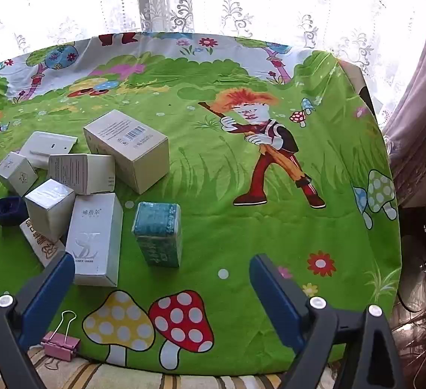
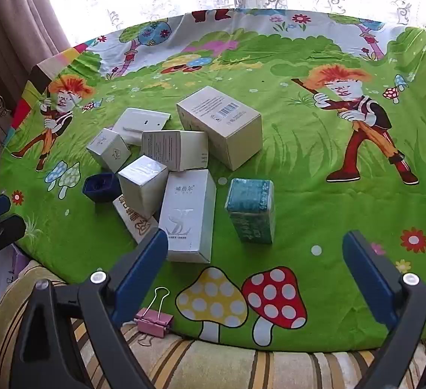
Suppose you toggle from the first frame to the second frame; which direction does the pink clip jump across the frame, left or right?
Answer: Right
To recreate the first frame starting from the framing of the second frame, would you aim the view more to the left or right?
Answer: Right
